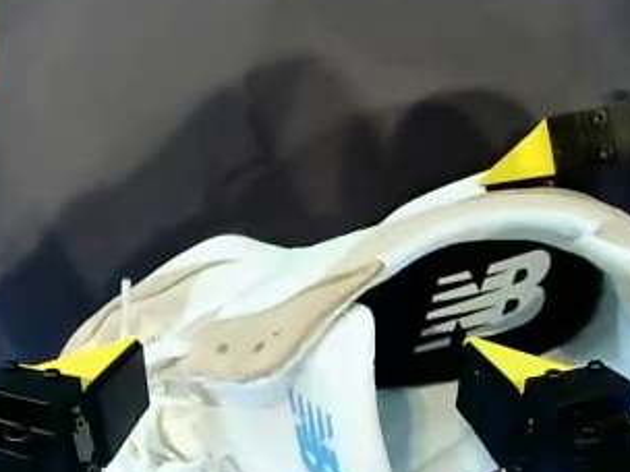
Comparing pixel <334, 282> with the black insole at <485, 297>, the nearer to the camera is pixel <334, 282>.
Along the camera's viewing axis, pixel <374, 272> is 114 mm out.
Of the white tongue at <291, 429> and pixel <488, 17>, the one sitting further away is pixel <488, 17>.
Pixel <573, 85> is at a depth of 175 mm.
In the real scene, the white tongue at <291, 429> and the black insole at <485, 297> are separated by 92 mm, point to point.
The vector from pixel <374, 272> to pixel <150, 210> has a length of 156 mm.
